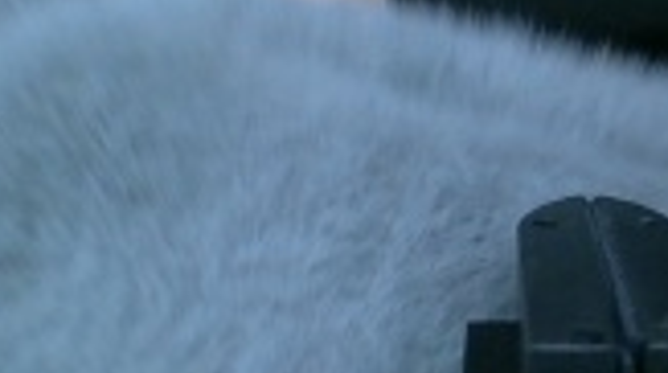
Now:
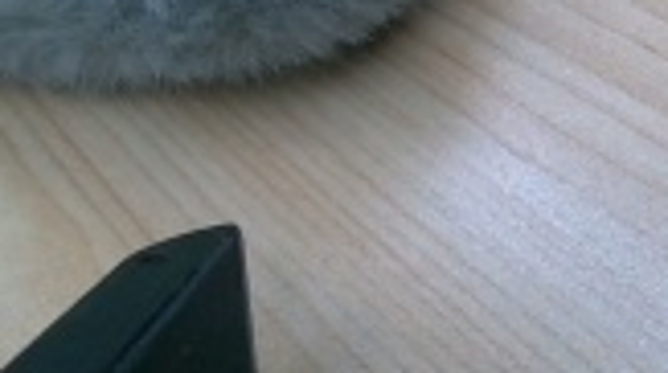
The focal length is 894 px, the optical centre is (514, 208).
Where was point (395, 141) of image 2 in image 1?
out of view
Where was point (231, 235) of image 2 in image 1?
on the gripper
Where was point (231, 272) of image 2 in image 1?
on the gripper
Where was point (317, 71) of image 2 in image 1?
out of view
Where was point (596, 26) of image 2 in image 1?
out of view
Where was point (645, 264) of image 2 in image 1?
out of view
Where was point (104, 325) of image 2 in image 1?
on the gripper
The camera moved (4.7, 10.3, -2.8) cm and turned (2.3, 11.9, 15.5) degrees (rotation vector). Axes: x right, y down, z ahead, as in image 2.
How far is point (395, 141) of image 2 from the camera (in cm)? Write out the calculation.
Match in image 1: out of view, so can't triangulate
Depth by eye ≈ 12.1 cm
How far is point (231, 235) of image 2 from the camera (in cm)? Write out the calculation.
Match in image 1: it moves with the camera, so can't triangulate
Depth by eye ≈ 8.2 cm
